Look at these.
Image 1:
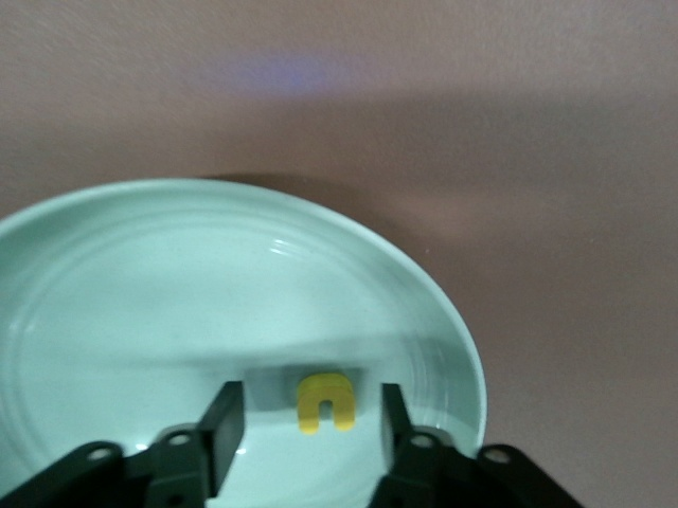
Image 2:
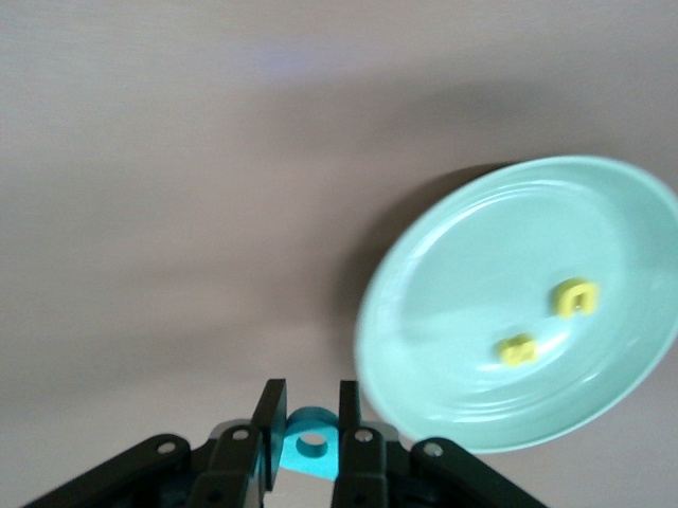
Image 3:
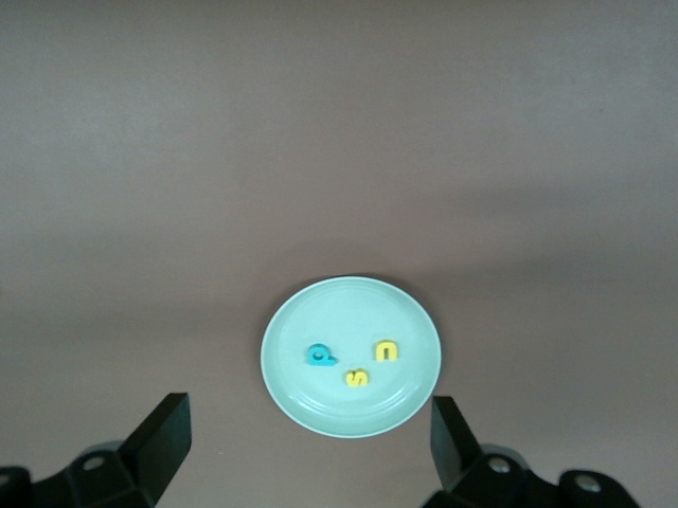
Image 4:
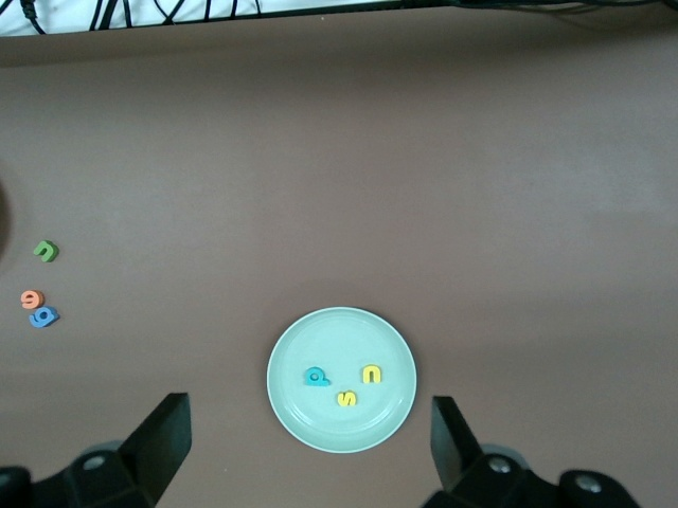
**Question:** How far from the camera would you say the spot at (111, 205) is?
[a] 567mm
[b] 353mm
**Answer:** [a]

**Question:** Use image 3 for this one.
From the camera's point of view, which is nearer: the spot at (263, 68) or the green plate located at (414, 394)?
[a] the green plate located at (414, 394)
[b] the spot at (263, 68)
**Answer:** [b]

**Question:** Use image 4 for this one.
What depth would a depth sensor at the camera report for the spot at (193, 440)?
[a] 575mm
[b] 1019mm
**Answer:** [a]

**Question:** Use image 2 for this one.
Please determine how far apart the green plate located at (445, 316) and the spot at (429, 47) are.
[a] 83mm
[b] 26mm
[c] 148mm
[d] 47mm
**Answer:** [c]

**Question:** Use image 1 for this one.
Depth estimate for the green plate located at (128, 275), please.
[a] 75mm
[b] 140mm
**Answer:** [b]

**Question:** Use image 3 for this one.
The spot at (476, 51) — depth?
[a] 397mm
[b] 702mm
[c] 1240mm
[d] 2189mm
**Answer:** [a]

